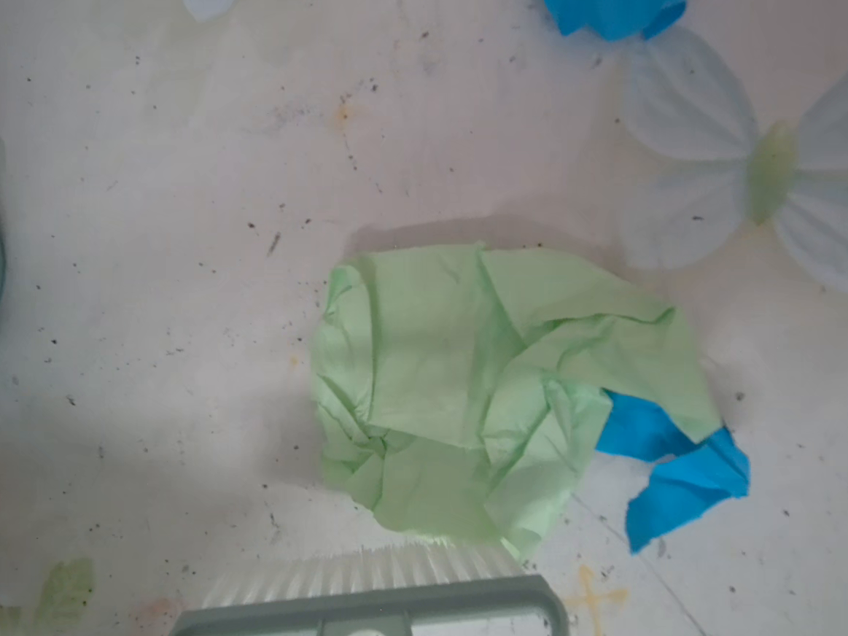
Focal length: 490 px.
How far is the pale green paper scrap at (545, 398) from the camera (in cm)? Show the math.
Actual size ≈ 14.6 cm
Edges: (317, 403), (710, 396)
Apparent size = √((710 - 317)² + (403 - 396)²) = 393 px
Distance = focal length · actual size / apparent size = 490 · 14.6 / 393 = 18.2 cm
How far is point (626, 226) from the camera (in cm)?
18.1
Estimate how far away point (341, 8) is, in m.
0.210
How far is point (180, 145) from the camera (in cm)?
23.3
